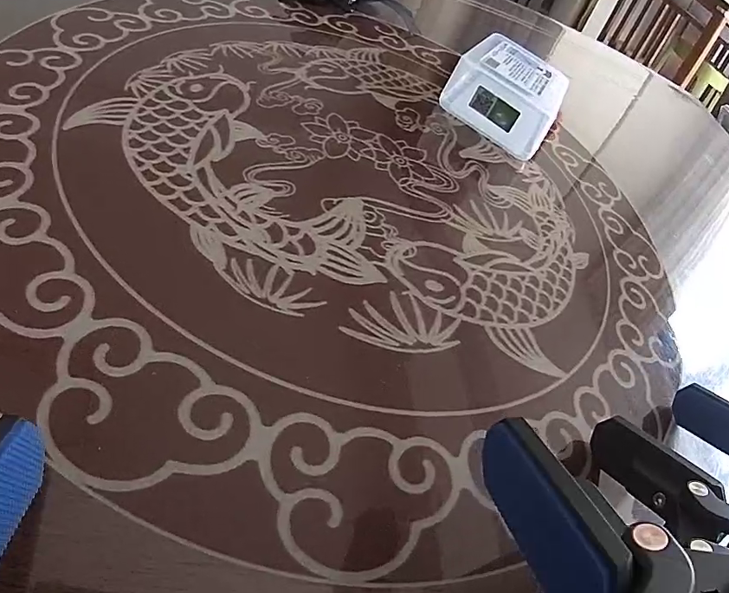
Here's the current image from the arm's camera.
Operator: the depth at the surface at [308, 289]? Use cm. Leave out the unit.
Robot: 16.6
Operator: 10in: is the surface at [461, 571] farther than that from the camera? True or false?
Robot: False
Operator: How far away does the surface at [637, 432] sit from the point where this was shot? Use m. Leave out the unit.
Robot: 0.154
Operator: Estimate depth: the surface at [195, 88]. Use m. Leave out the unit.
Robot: 0.209
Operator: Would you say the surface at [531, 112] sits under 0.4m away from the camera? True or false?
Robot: True
